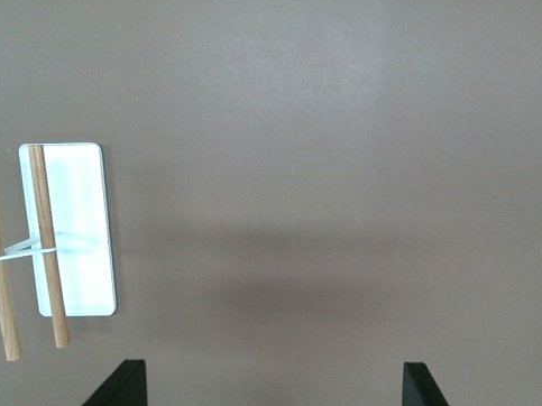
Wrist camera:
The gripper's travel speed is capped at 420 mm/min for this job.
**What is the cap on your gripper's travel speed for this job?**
420 mm/min

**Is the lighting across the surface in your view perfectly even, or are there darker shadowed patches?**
There are soft, darker shadowed patches

**How far away from the viewer does pixel (89, 214) sit?**
approximately 23.8 in

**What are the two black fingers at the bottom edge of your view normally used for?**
They are used for gripping and picking up objects.

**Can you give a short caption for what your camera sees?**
White rounded panel and wooden rods on a grey-brown surface

